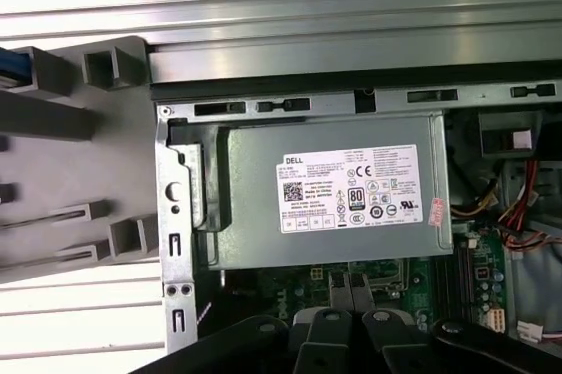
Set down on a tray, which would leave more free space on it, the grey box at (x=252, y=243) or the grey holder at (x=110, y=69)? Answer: the grey holder
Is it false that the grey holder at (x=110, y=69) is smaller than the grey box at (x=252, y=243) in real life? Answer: no
